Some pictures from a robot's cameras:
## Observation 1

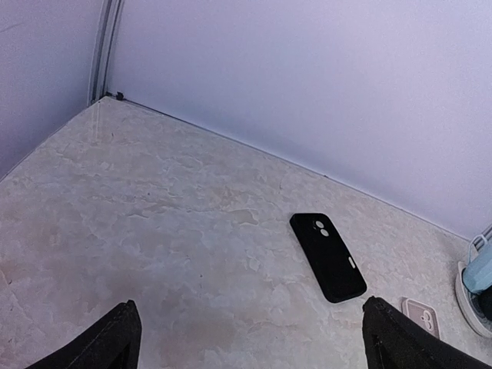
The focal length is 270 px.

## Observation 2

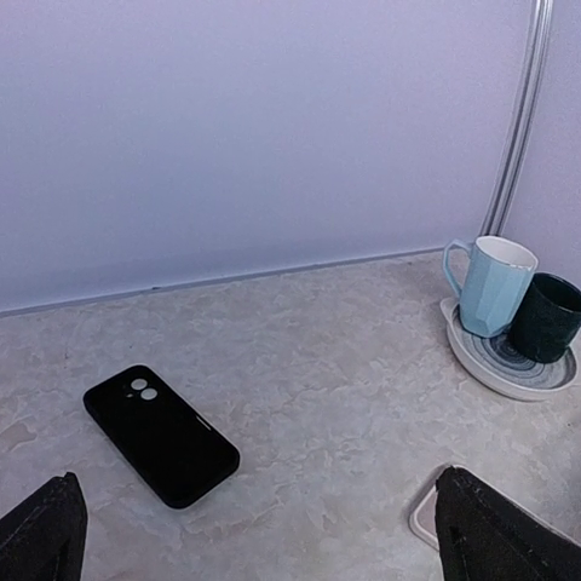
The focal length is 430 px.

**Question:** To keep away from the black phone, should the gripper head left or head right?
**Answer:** Right.

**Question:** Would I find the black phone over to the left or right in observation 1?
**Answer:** Right.

